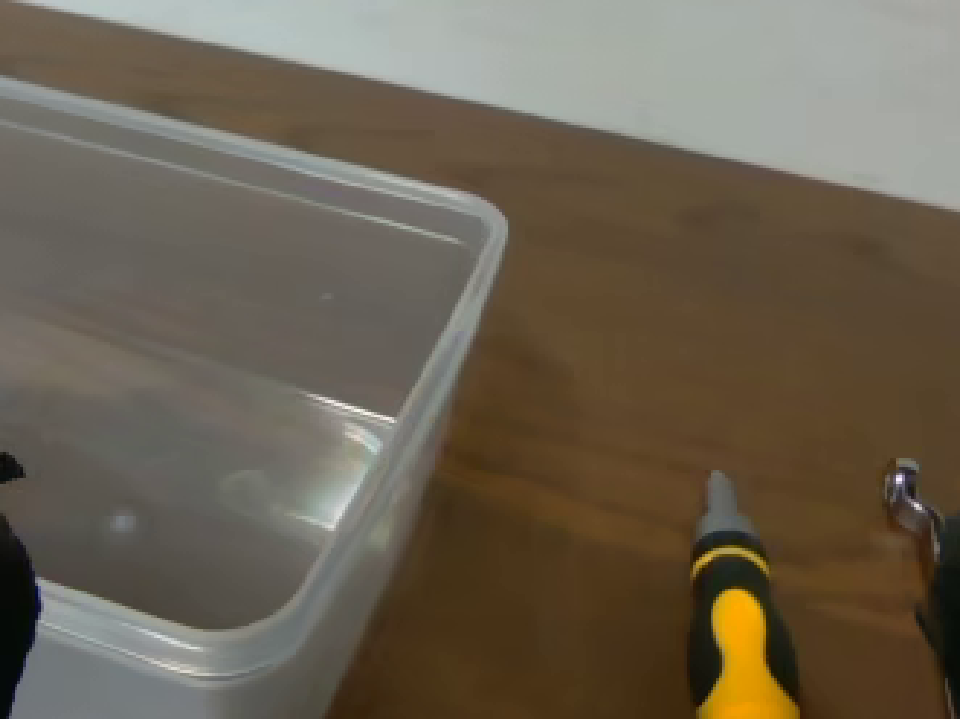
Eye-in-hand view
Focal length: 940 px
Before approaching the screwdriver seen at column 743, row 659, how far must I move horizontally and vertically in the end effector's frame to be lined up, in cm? It's 7.3 cm right and 13.7 cm down.
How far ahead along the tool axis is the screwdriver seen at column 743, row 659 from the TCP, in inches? Roughly 4.5 in ahead of the tips.
